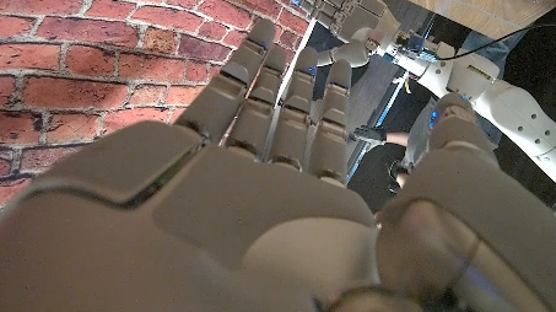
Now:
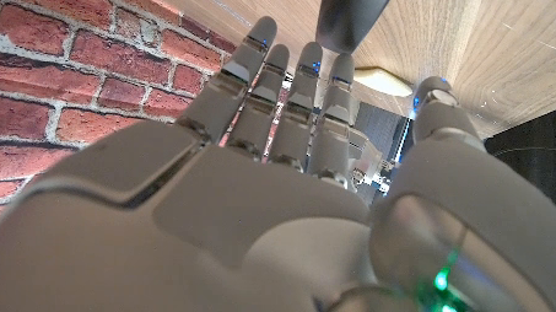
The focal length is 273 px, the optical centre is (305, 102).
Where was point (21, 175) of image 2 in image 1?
[31, 13]
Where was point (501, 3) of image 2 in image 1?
out of view
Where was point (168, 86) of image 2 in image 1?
out of view
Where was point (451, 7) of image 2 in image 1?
out of view
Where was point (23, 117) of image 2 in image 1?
out of view
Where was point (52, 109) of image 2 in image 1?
out of view
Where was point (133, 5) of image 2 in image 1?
out of view
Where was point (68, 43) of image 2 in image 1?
out of view
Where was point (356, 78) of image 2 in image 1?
out of view
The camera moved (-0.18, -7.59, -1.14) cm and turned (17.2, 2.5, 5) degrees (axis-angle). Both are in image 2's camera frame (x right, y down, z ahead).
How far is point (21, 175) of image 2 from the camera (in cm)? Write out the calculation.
In image 1: (31, 13)
Lens distortion: small, but non-square pixels can throw off triangulation
Depth by eye ≈ 48.0 cm
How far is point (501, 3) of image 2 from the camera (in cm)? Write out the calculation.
In image 1: out of view, so can't triangulate
Depth by eye ≈ 17.3 cm
